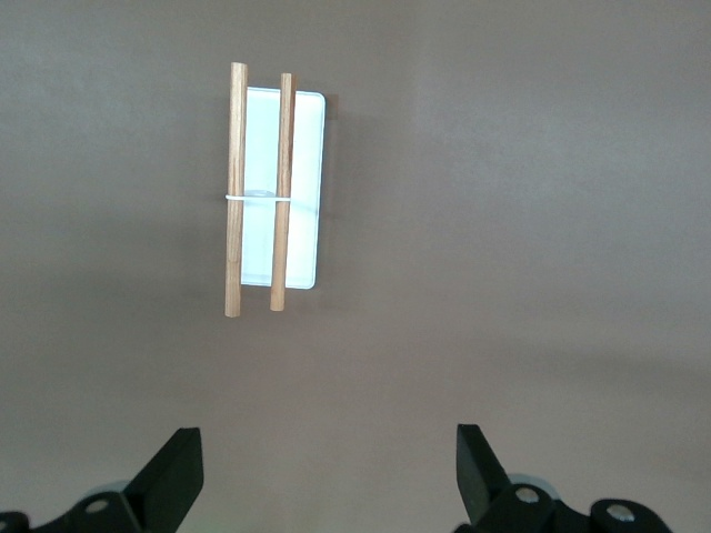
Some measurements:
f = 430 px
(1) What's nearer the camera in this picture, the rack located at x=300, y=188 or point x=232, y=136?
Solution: point x=232, y=136
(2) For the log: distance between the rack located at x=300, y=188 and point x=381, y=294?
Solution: ~17.1 centimeters
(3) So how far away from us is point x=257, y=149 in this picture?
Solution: ~52.1 centimeters
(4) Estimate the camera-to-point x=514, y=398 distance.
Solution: ~60.0 centimeters
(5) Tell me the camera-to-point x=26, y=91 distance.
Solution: ~50.5 centimeters
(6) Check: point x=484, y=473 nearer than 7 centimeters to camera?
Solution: no
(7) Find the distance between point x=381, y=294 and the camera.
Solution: ~56.6 centimeters
